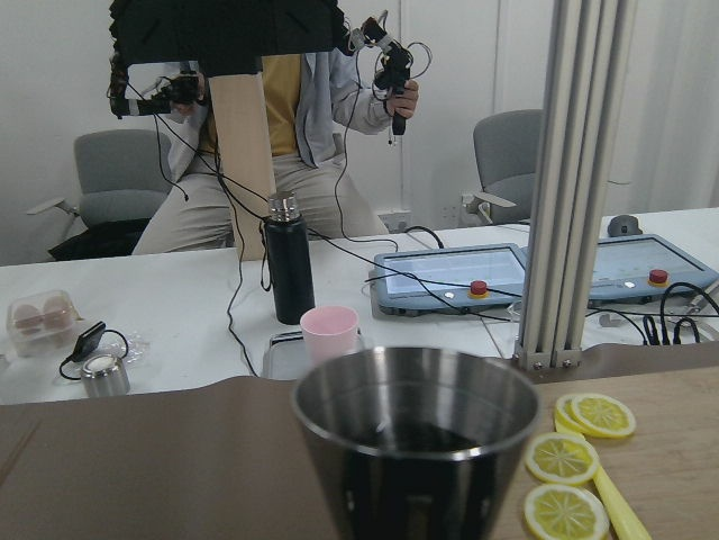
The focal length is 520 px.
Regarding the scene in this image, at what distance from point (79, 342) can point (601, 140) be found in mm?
774

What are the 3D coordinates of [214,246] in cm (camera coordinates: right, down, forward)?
(-39.6, -7.1, 141.7)

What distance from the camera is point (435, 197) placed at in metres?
2.526

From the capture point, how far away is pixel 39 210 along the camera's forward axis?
2103 mm

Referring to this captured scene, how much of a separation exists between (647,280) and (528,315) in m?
0.489

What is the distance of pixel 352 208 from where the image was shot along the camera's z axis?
4.480 ft

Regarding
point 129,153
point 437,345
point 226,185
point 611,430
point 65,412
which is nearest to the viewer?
point 611,430

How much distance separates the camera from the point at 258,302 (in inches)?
39.38

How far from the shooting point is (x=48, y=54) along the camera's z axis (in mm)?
2093

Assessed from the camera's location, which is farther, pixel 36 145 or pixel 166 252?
pixel 36 145

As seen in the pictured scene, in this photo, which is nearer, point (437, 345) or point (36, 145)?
point (437, 345)

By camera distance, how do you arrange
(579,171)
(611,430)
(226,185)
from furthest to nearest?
(226,185), (579,171), (611,430)

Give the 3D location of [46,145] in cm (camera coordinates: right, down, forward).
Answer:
(-133.7, -54.3, 222.2)

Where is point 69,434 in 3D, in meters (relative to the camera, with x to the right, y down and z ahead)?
(-0.300, 0.167, 0.538)

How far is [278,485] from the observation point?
463mm

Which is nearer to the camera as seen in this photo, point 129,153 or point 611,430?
point 611,430

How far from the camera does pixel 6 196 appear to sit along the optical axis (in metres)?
2.276

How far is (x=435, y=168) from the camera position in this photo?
2470 millimetres

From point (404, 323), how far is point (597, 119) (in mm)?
499

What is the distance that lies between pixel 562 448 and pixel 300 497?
228 millimetres

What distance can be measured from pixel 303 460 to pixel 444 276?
1.848ft

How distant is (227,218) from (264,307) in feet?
1.764

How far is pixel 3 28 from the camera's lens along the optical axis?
6.666ft
